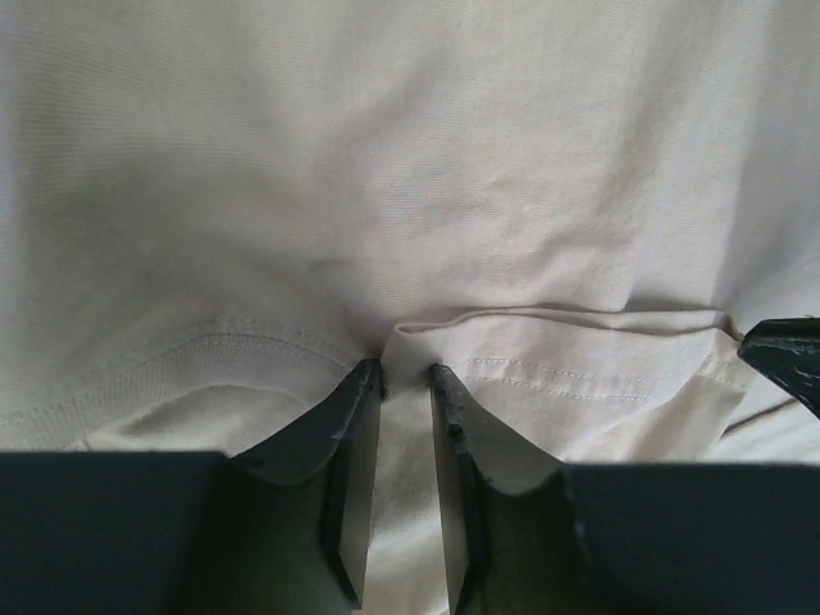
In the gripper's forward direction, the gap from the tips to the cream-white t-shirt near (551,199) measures 4 centimeters.
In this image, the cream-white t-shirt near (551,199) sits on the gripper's right.
